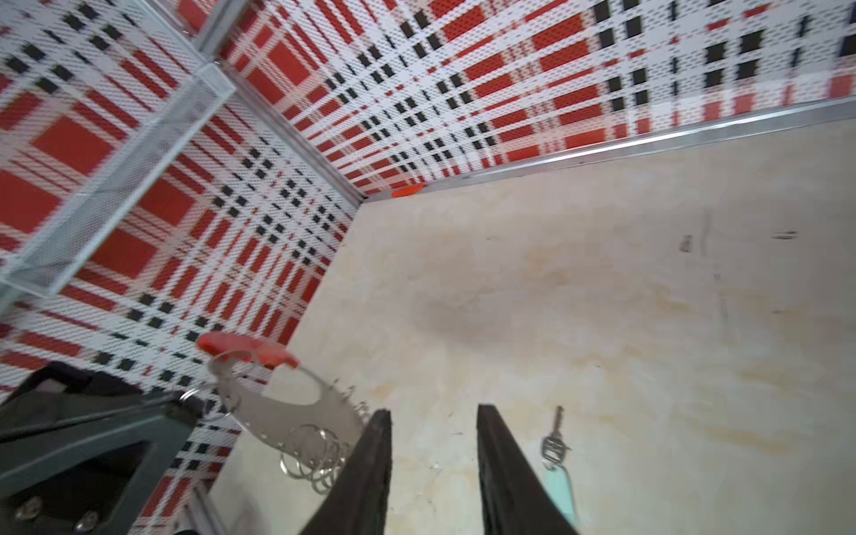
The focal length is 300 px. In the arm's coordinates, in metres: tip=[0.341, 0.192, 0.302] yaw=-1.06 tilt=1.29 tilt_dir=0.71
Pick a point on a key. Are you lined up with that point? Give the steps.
Key: at (554, 448)
Spot straight below the gripper: (608, 517)
Error right in the image ≈ -0.031 m
Error up in the image ≈ 0.055 m
Image right, in the arm's axes = (cos(yaw), sin(yaw)) = (cos(-1.06), sin(-1.06)) = (0.489, -0.872)
Image up, in the arm's axes = (-sin(yaw), cos(yaw)) = (0.872, 0.489)
Move = error right * image right + error up * image up = -0.031 * (0.489, -0.872) + 0.055 * (0.872, 0.489) = (0.033, 0.054) m
Goal = tip + move = (0.341, 0.192) + (0.033, 0.054) = (0.374, 0.246) m
Distance to move = sqrt(0.033^2 + 0.054^2) = 0.063 m
Lined up (within 0.02 m)? 0.063 >= 0.02, so no
